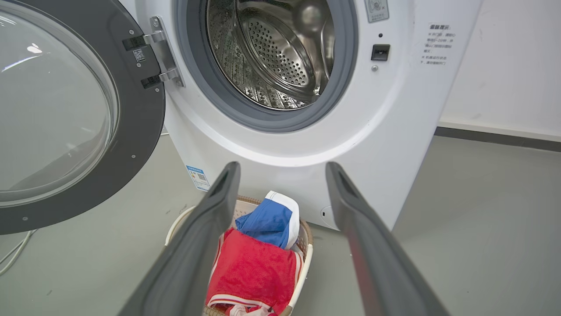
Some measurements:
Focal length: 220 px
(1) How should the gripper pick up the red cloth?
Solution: Pinch a loose fold and lift gently.
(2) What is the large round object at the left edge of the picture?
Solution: It is the open door of a front-loading washing machine.
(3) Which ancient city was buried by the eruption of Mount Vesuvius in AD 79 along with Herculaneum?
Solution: Pompeii was buried by the eruption along with Herculaneum.
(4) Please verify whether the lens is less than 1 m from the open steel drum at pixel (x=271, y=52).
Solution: yep
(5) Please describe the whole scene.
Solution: A white front-loading washing machine stands open on a grey floor, with its metal drum visible. In front of it is a basket holding red and blue clothes with white parts. Two gripper fingers reach in from the bottom of the view.
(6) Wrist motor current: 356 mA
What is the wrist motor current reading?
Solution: 356 mA
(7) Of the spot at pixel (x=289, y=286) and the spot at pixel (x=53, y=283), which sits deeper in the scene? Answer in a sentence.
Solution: Of the pair the spot at pixel (x=289, y=286) and the spot at pixel (x=53, y=283), the one farther out is the spot at pixel (x=53, y=283).
